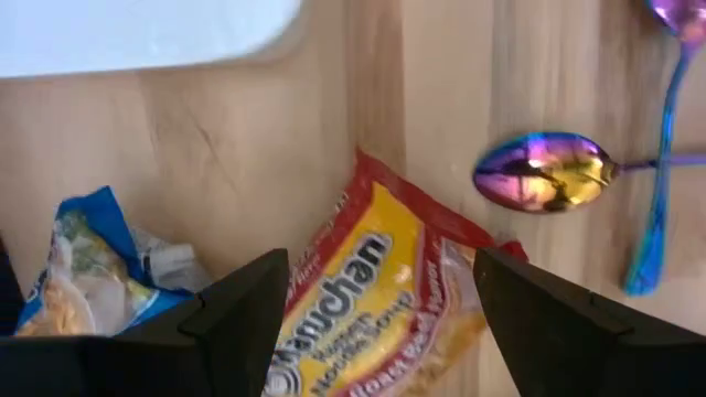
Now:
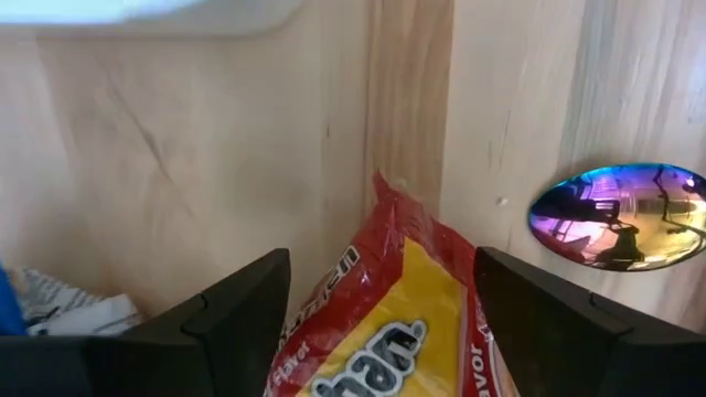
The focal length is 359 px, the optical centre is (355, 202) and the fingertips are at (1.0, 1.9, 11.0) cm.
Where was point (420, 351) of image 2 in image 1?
[389, 254]
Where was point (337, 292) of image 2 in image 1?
[336, 222]
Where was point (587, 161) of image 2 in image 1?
[511, 132]
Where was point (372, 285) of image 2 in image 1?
[353, 211]
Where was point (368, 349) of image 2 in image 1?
[353, 253]
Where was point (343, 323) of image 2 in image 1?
[336, 238]
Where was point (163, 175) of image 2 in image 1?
[214, 159]
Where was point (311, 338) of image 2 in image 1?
[321, 252]
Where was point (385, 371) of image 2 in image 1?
[365, 267]
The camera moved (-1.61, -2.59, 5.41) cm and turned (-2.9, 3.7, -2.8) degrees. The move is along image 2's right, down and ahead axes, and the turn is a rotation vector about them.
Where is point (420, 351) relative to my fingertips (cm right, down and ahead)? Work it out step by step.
Same point in image 1: (389, 254)
Lens distortion: small
With the camera's turn undone = (389, 254) rotated by (2.9, -3.7, 2.8) degrees = (363, 236)
Shift in y = 236 - 351 = -115 px
Pixels from centre = 236 - 202 = 34 px
Depth = (focal length · move down - pixels from centre · move ahead) / shift = (359 · (-2.59) - 34 · 5.41) / (-115) = (-929.81 - 183.94) / (-115) = -1113.75 / (-115) = 9.7 cm
Right of the camera = (x - centre x) · depth / focal length = (420 - 355) · 9.7 / 359 = 1.8 cm
Down from the camera = (y - centre y) · depth / focal length = (351 - 202) · 9.7 / 359 = 4.0 cm
Offset = (right, down, depth) - fingertips = (1.8, 4.0, 9.7) - (1.0, 1.9, 11.0) = (0.8, 2.1, -1.3) cm
Would the fingertips close on that exact spot? maybe
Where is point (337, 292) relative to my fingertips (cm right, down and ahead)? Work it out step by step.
Same point in image 1: (336, 222)
Lens distortion: small
With the camera's turn undone = (336, 222) rotated by (2.9, -3.7, 2.8) degrees = (312, 202)
Shift in y = 202 - 292 = -90 px
Pixels from centre = 202 - 202 = 0 px
Depth = (focal length · move down - pixels from centre · move ahead) / shift = (359 · (-2.59) - 0 · 5.41) / (-90) = (-929.81 - 0) / (-90) = -929.81 / (-90) = 10.3 cm
Right of the camera = (x - centre x) · depth / focal length = (337 - 355) · 10.3 / 359 = -0.5 cm
Down from the camera = (y - centre y) · depth / focal length = (292 - 202) · 10.3 / 359 = 2.6 cm
Offset = (right, down, depth) - fingertips = (-0.5, 2.6, 10.3) - (1.0, 1.9, 11.0) = (-1.5, 0.7, -0.7) cm
Would the fingertips close on that exact spot? yes
